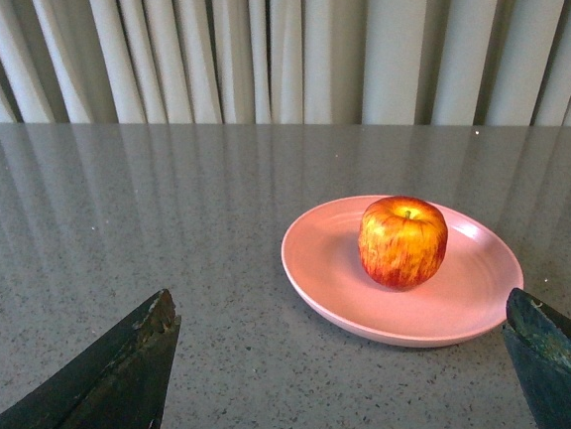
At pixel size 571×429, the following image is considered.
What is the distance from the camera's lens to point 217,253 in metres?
0.38

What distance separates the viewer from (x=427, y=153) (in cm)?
60.0

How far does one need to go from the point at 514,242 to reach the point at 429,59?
0.42 metres

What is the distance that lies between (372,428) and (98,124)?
70.8 centimetres

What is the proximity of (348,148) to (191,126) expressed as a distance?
293 mm

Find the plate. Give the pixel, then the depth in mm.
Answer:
(327, 275), 340 mm

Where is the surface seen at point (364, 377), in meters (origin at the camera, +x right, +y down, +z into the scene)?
(0.051, 0.106, 0.255)

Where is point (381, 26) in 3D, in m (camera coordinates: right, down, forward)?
(0.155, -0.304, 0.630)

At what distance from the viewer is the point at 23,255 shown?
0.38 m

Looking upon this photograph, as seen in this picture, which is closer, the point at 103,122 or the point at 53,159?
the point at 53,159

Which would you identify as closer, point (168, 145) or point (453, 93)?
point (168, 145)

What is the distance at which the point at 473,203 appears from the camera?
46.3 centimetres

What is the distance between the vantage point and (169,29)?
634 mm

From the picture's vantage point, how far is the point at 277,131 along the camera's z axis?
69.1 centimetres

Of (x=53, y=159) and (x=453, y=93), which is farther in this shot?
(x=453, y=93)

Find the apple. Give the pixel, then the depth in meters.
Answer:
(401, 242), 0.287 meters

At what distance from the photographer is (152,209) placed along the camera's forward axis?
1.499 ft

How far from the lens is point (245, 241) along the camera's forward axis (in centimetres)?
39.5
